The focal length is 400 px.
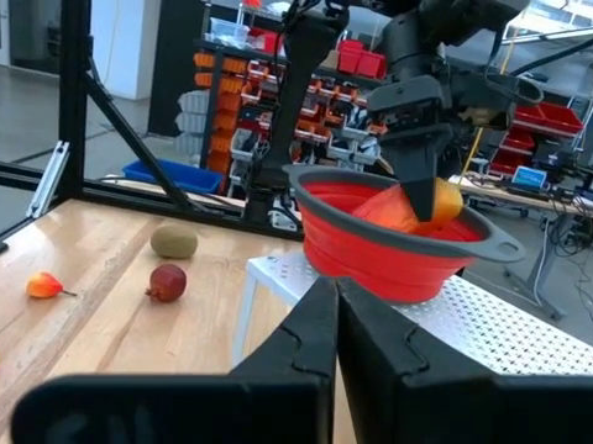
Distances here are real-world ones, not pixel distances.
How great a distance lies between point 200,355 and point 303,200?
0.738ft

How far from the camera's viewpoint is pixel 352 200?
46.6 centimetres

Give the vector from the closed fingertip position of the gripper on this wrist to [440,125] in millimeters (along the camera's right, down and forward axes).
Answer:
(109, -99, 220)

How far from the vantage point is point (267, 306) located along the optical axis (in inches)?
22.19

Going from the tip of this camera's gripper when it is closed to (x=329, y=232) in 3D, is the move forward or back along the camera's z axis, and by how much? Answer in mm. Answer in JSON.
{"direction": "forward", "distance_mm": 221}

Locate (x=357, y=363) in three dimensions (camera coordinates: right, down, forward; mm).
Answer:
(12, 28, 79)

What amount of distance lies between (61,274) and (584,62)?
19.803 feet

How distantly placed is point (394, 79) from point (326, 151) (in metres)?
2.03

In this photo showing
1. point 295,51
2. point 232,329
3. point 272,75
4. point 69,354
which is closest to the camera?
point 69,354

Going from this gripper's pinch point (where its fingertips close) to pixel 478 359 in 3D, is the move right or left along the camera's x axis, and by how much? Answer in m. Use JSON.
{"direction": "right", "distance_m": 0.133}

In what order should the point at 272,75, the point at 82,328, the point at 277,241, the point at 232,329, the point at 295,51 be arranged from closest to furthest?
the point at 82,328, the point at 232,329, the point at 295,51, the point at 277,241, the point at 272,75

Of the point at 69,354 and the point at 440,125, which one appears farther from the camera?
the point at 69,354

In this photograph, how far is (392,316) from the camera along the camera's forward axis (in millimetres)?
79

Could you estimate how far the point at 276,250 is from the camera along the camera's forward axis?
0.74 metres

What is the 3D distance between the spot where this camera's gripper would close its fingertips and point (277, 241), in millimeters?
679

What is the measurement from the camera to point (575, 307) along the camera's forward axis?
9.711 feet

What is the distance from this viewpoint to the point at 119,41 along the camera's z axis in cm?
489.7

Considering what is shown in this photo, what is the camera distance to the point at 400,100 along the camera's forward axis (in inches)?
11.93

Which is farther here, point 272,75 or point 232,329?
point 272,75

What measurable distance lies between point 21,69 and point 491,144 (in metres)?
5.93

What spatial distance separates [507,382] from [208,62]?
2861 millimetres

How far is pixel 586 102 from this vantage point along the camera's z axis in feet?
15.94

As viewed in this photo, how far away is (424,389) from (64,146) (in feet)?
2.62

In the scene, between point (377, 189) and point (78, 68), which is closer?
point (377, 189)

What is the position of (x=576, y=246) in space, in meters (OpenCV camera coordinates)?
(2.605, 0.225, 3.700)

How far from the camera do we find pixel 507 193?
7.905 feet

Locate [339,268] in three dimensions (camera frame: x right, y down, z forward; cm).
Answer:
(3.7, 4.1, 34.9)
